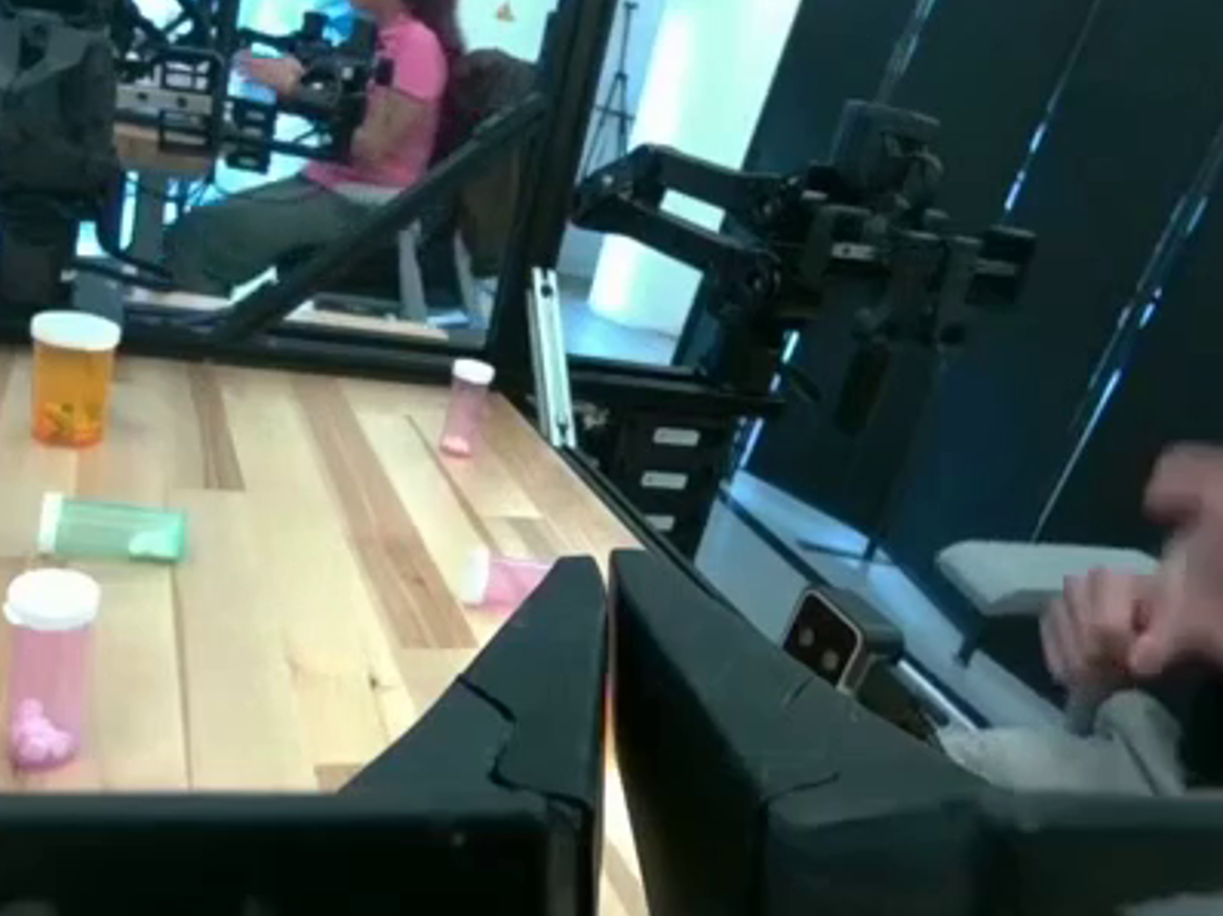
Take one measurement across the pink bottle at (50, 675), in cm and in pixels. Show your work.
Real size ≈ 6.7 cm
Edges: (50, 570), (50, 766)
Size in the image = 766 − 570 = 196 px
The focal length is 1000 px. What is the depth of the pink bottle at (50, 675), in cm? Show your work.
Depth = focal length × real size ÷ size in the image = 1000 × 6.7 ÷ 196 = 34.2 cm
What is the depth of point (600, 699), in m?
0.073
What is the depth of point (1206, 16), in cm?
216.0
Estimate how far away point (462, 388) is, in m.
0.676
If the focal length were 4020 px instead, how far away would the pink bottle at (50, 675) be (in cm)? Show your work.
Depth = focal length × real size ÷ size in the image = 4020 × 6.7 ÷ 196 = 137.4 cm
